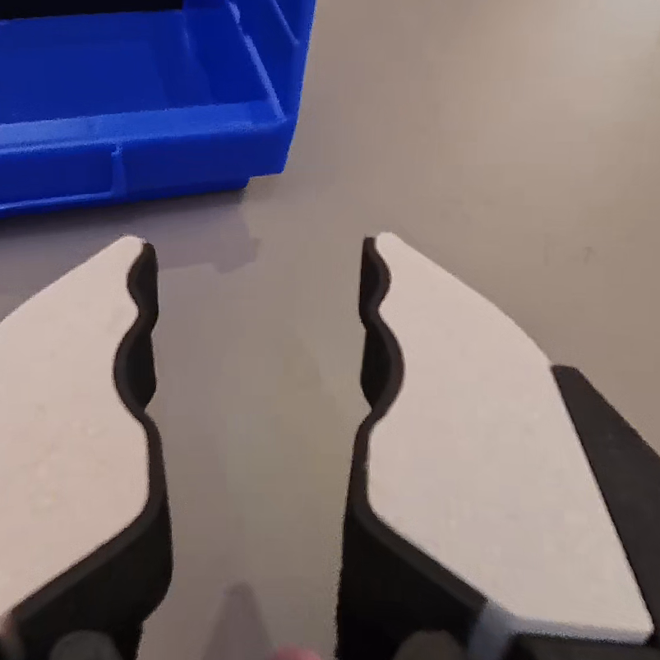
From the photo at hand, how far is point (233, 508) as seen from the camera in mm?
206

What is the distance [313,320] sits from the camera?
25.0 cm

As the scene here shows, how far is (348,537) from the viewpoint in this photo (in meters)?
0.077

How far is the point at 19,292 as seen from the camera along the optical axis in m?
0.232

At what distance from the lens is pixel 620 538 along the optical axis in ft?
0.241

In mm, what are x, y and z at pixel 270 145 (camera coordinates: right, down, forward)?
(-23, -68, 238)

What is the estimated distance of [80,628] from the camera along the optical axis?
0.067 meters

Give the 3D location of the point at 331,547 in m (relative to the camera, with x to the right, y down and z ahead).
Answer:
(-0.001, 0.066, 0.206)

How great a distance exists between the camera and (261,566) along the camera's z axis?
0.199 metres

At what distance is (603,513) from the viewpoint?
0.249ft

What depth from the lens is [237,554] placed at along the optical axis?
20.0cm

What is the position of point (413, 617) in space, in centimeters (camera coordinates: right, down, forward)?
(0.8, 3.0, 7.3)
